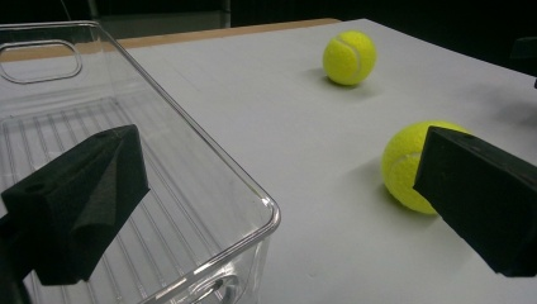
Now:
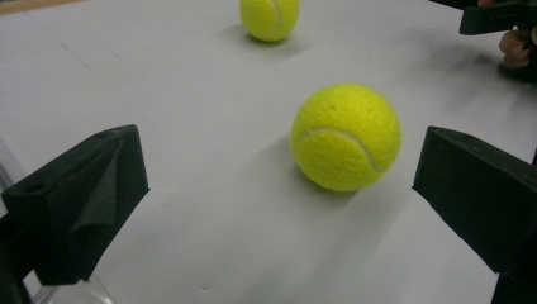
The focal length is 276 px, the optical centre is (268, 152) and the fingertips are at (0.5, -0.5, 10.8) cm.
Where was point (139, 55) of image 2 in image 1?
[238, 85]
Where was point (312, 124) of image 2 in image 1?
[410, 150]
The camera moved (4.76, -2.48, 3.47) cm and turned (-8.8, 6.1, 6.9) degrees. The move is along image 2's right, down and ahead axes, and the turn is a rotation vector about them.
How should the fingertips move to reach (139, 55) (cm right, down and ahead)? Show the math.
In image 1: (238, 85)
Lens distortion: small
With the camera's turn undone = (238, 85) rotated by (8.8, -6.1, -6.9) degrees = (194, 43)
Parallax in x = 194 − 139 = 55 px
Pixels from centre = 194 − 268 = -74 px
Depth = (focal length × move right − pixels from centre × move ahead) ÷ parallax = (276 × 4.76 − (-74) × 3.47) ÷ 55 = (1313.76 − (-256.78)) ÷ 55 = 1570.54 ÷ 55 = 28.6 cm
Right of the camera = (x − centre x) × depth ÷ focal length = (139 − 268) × 28.6 ÷ 276 = -13.4 cm
Down from the camera = (y − centre y) × depth ÷ focal length = (55 − 152) × 28.6 ÷ 276 = -10.1 cm
From the fingertips = (right, down, depth) − fingertips = (-13.4, -10.1, 28.6) − (0.5, -0.5, 10.8) = (-13.9, -9.6, 17.8) cm
Between the fingers? no
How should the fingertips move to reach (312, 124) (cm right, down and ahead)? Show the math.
In image 1: (410, 150)
Lens distortion: small
With the camera's turn undone = (410, 150) rotated by (8.8, -6.1, -6.9) degrees = (373, 93)
Parallax in x = 373 − 312 = 61 px
Pixels from centre = 373 − 268 = 105 px
Depth = (focal length × move right − pixels from centre × move ahead) ÷ parallax = (276 × 4.76 − 105 × 3.47) ÷ 61 = (1313.76 − 364.35) ÷ 61 = 949.41 ÷ 61 = 15.6 cm
Right of the camera = (x − centre x) × depth ÷ focal length = (312 − 268) × 15.6 ÷ 276 = 2.5 cm
Down from the camera = (y − centre y) × depth ÷ focal length = (124 − 152) × 15.6 ÷ 276 = -1.6 cm
From the fingertips = (right, down, depth) − fingertips = (2.5, -1.6, 15.6) − (0.5, -0.5, 10.8) = (2.0, -1.1, 4.8) cm
Between the fingers? no
